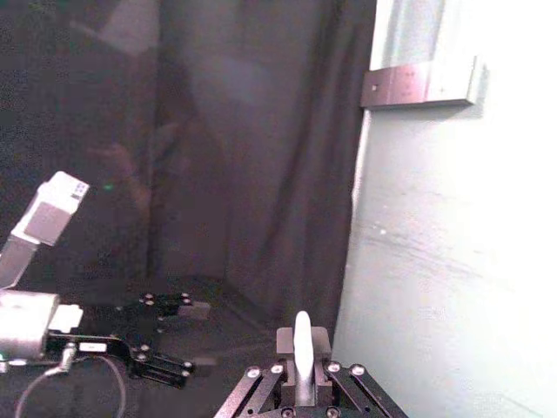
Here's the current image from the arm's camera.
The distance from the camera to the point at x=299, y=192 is 85.0 cm.
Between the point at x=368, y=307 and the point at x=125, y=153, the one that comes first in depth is the point at x=125, y=153.
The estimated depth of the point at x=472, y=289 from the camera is 66.2 cm.
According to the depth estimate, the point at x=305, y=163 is 83.8 cm from the camera.
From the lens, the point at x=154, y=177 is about 73.1 cm away.
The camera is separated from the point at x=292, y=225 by 86.5 cm.
